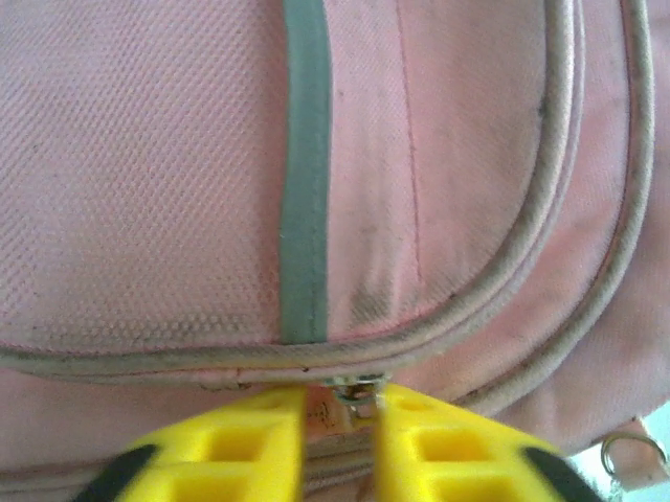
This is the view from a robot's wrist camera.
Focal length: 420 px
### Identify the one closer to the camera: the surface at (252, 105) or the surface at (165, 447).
surface at (165, 447)

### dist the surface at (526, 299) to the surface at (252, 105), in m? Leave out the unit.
0.083

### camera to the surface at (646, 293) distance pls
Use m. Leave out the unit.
0.121

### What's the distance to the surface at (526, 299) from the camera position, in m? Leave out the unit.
0.108

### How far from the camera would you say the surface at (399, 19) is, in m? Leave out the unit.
0.096

